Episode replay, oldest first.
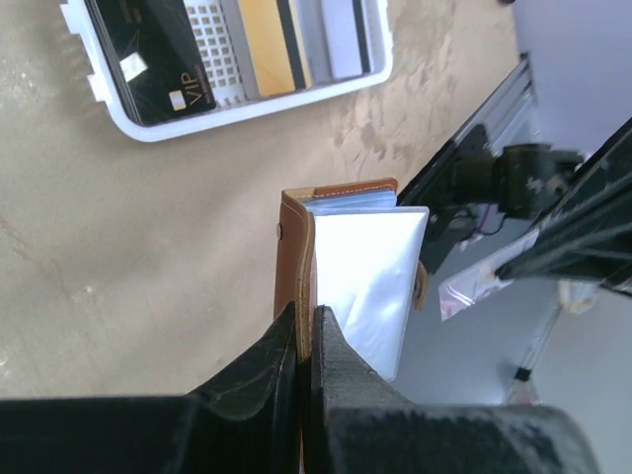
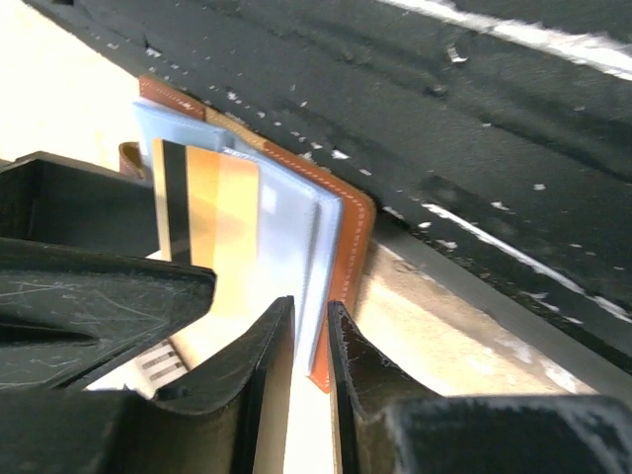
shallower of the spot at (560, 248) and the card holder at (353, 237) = the spot at (560, 248)
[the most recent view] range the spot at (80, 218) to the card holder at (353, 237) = 134 mm
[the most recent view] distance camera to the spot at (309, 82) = 149 mm
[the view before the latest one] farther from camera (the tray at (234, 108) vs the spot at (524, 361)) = the spot at (524, 361)
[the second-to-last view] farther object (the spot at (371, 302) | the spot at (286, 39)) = the spot at (286, 39)
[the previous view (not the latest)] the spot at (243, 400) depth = 70 mm
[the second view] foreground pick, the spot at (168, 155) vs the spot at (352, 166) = the spot at (352, 166)
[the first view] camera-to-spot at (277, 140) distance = 378 mm
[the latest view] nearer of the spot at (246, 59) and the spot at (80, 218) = the spot at (246, 59)
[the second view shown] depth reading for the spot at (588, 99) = 92 mm
